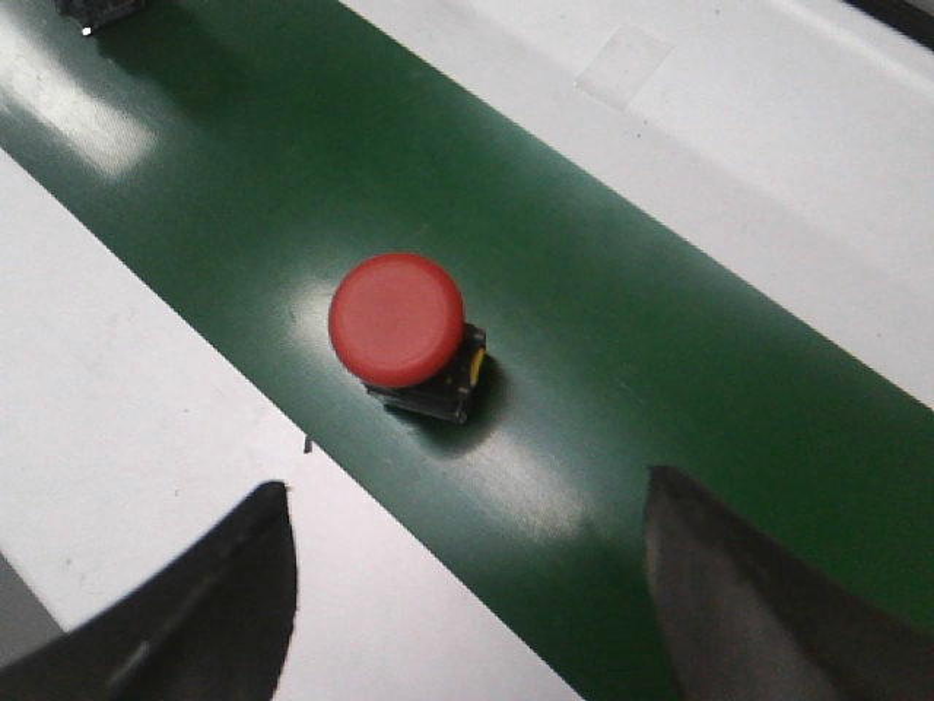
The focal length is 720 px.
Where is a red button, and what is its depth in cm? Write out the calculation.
Location: (397, 305)
Endpoints: (330, 319), (463, 319)
Apparent size = 463 - 330 = 133 px
Actual size ≈ 3.7 cm
Depth = focal length * actual size / apparent size = 720 * 3.7 / 133 = 20.0 cm
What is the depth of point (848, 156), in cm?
34.4
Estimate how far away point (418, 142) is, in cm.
29.5
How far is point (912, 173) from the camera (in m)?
0.34
